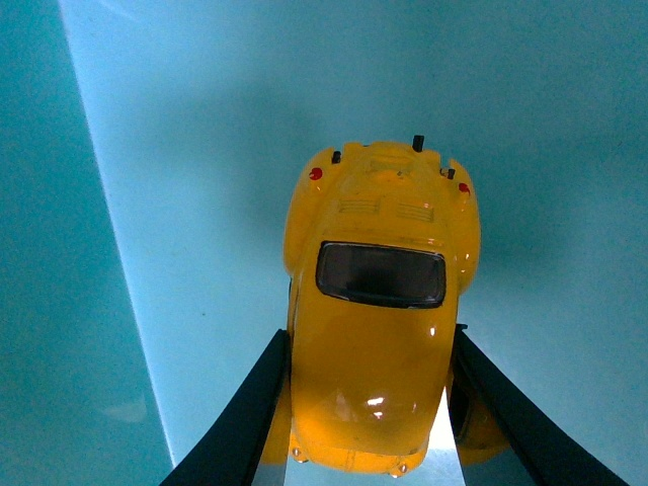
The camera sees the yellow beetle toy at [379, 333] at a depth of 7.9 cm.
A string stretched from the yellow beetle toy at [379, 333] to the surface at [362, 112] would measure 8.1 cm.
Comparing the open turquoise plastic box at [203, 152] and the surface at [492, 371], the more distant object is the open turquoise plastic box at [203, 152].
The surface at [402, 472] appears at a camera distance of 8.9 cm.
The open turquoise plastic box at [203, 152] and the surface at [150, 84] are 3.1 cm apart.
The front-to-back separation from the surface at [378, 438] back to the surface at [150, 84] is 6.2 cm.
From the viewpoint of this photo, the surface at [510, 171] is 12.8 cm away.
